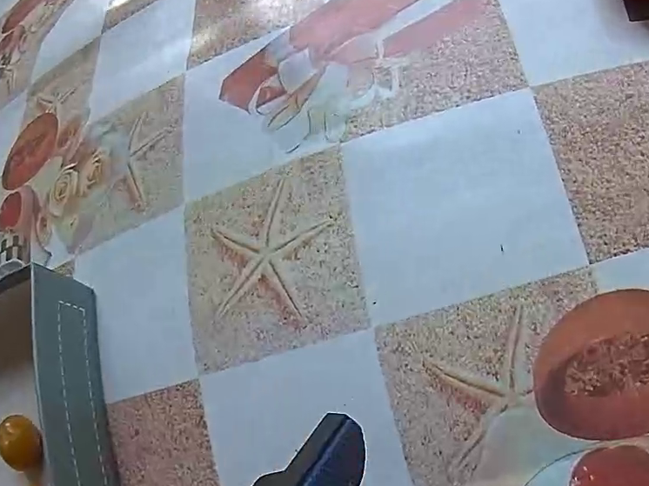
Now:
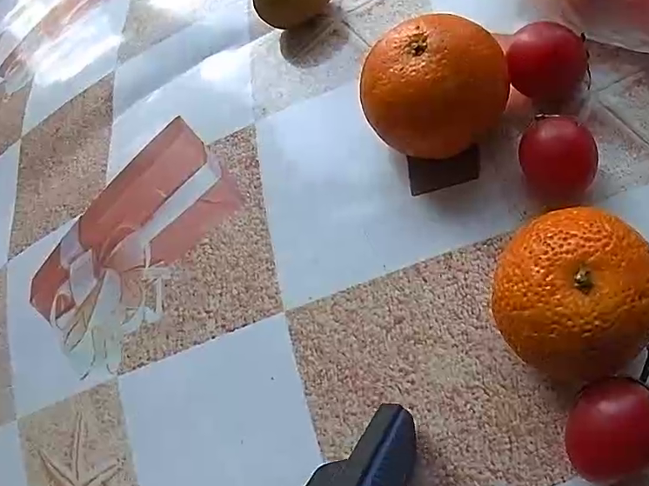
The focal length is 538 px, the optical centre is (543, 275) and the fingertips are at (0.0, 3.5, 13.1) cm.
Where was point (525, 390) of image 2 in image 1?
out of view
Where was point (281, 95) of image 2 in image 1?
out of view
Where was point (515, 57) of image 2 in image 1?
out of view
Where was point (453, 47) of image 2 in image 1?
out of view
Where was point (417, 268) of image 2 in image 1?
[640, 64]
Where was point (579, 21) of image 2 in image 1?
out of view
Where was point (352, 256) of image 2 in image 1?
[585, 54]
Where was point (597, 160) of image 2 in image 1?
out of view
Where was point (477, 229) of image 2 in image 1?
out of view
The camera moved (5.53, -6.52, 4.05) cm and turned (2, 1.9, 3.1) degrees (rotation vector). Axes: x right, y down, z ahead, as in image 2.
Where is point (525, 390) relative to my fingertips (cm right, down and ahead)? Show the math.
Same point in image 1: out of view, so can't triangulate
Depth by eye ≈ 12.6 cm
Right of the camera = (x - centre x) × depth / focal length = (525 - 543) × 12.6 / 538 = -0.4 cm
Down from the camera = (y - centre y) × depth / focal length = (390 - 275) × 12.6 / 538 = 2.7 cm
From the fingertips = (right, down, depth) - fingertips = (-0.4, 2.7, 12.6) - (0.0, 3.5, 13.1) = (-0.4, -0.8, -0.5) cm
If I closed now, would that point be between the fingertips? yes
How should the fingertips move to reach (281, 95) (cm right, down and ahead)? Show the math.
Same point in image 1: out of view, so can't triangulate
Depth by eye ≈ 14.9 cm
Right of the camera ≈ -8.3 cm
Down from the camera ≈ -5.7 cm
From the fingertips = (right, down, depth) - fingertips = (-8.3, -5.7, 14.9) - (0.0, 3.5, 13.1) = (-8.3, -9.2, 1.8) cm
If I closed now, would that point be between the fingertips? no
